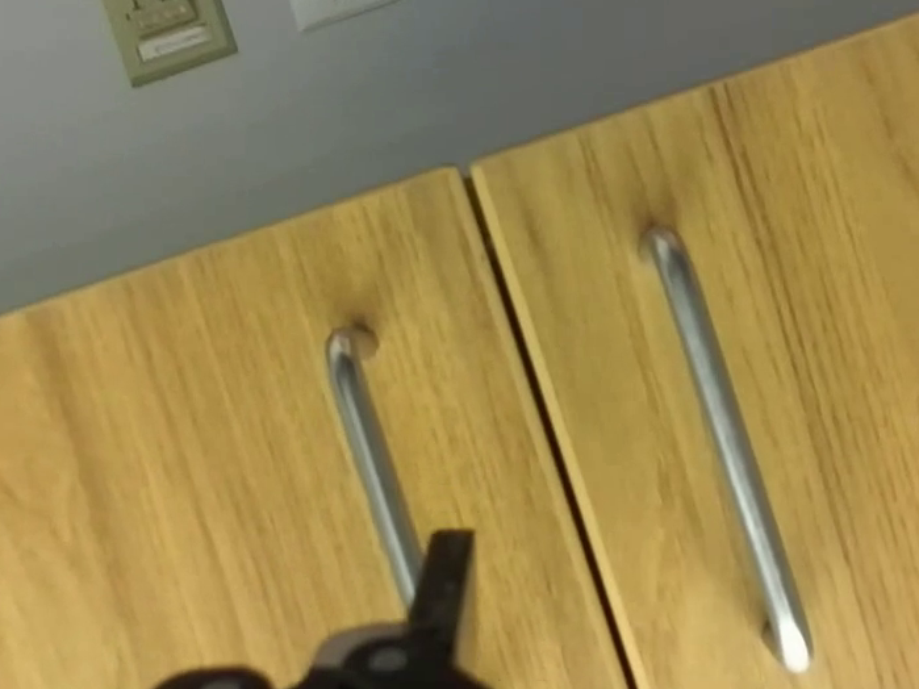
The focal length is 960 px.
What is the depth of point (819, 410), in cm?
24.8
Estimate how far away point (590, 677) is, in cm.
25.6
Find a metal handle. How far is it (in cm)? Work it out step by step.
Location: (788, 627)
Endpoints: (661, 228), (800, 672)
Size in the image = √((800 - 661)² + (672 - 228)²) = 465 px
Physical size ≈ 10.8 cm
Distance = focal length × physical size / size in the image = 960 × 10.8 / 465 = 22.3 cm
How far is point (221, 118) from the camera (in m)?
0.61
